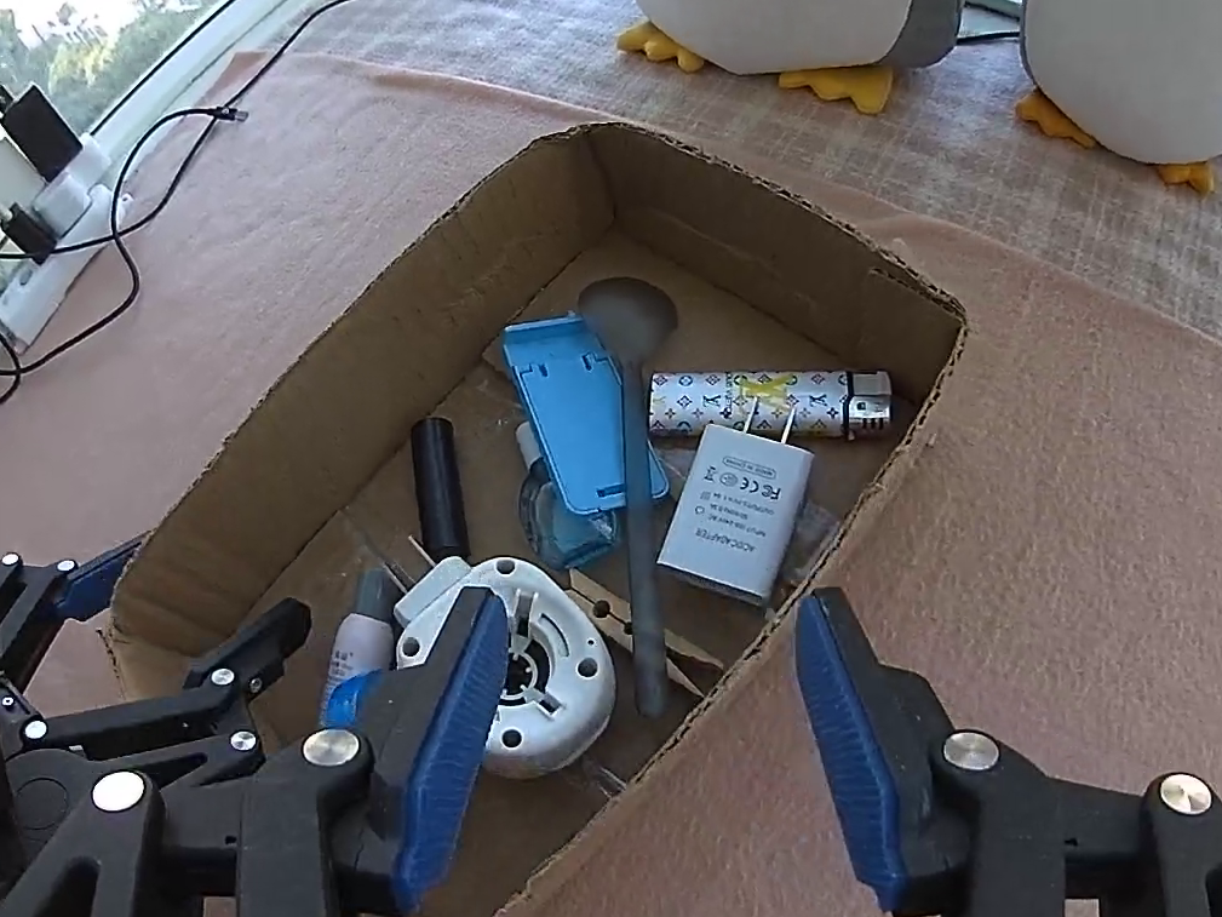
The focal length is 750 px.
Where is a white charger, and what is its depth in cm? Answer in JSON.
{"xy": [738, 511], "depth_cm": 21.6}
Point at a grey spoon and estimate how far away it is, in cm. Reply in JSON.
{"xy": [635, 311], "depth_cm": 27.0}
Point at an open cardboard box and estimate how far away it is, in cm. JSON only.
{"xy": [889, 469], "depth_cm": 17.7}
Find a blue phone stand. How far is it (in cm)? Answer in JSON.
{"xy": [580, 420], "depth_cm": 25.0}
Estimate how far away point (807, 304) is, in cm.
25.6
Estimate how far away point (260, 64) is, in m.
0.474
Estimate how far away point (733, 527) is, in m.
0.214
